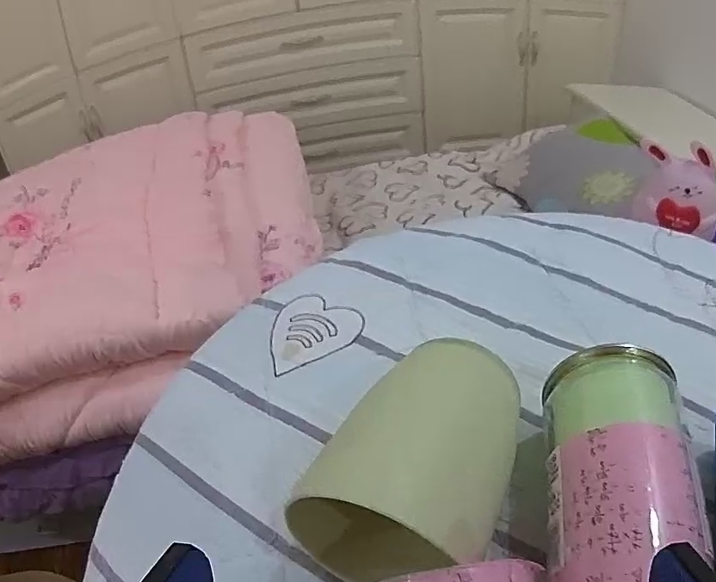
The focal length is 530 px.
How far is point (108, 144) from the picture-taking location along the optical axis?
4.153ft

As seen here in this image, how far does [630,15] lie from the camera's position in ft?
5.346

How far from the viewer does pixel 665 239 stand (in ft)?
1.255

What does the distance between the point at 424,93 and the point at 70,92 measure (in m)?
1.285

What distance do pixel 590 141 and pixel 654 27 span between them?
0.795 m

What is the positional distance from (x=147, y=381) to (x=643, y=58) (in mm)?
1891

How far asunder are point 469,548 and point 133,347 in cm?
64.0

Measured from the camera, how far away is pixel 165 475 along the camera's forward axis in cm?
26.8

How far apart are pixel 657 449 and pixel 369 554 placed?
0.430 feet

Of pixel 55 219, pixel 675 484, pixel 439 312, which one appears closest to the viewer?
pixel 675 484

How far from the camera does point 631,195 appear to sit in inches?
40.15

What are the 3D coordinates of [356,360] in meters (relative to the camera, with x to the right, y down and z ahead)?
(-0.001, 0.041, 0.314)

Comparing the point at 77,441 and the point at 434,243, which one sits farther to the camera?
the point at 77,441

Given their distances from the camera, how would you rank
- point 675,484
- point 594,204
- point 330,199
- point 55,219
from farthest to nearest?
point 330,199 > point 594,204 > point 55,219 > point 675,484

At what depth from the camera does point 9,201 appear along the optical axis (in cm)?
109.2

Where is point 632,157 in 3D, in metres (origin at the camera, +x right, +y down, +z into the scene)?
(0.628, -0.344, 1.116)

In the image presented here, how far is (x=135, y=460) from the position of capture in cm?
28.1

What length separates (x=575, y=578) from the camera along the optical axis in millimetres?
149

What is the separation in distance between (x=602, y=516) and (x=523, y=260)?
0.792 ft

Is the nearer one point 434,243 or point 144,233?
point 434,243

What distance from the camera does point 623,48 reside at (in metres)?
1.742

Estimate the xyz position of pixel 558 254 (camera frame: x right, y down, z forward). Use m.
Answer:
(0.147, -0.031, 0.377)

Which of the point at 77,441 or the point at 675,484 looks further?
the point at 77,441
